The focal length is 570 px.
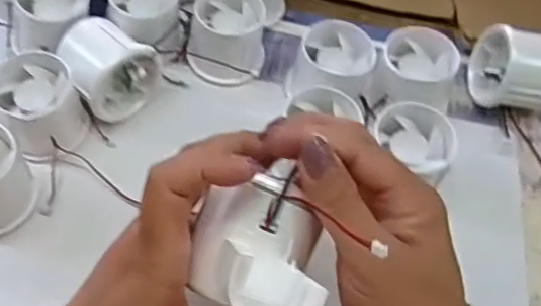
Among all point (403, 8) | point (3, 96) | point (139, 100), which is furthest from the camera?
point (403, 8)

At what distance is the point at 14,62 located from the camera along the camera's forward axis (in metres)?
0.350

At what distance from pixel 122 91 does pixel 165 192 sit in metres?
0.175

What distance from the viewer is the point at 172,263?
0.789 ft

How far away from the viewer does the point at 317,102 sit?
37.5cm

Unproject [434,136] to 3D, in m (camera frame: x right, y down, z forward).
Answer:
(0.104, -0.011, 0.372)

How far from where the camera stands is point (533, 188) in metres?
0.407

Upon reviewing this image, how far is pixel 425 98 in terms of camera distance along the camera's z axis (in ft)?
1.285

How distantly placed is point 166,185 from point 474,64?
30.2 centimetres

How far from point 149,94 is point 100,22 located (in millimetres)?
60

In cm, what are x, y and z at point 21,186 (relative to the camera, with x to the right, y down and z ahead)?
(-16.0, 2.2, 35.8)

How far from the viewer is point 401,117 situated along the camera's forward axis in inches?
14.74

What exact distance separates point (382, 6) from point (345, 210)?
28.7 centimetres

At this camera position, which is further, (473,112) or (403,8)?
(403,8)

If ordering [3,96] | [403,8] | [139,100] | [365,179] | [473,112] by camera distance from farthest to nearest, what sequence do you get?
[403,8], [473,112], [139,100], [3,96], [365,179]

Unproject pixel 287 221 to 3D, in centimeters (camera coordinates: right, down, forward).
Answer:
(0.7, 3.0, 25.9)

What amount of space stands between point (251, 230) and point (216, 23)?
19.8 centimetres

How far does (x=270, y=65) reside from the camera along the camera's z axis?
1.446 feet

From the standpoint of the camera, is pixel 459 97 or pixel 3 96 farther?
pixel 459 97

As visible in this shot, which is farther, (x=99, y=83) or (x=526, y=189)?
(x=526, y=189)

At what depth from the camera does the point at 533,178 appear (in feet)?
1.348

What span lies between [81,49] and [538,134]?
33.0 cm

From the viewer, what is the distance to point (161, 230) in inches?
9.24
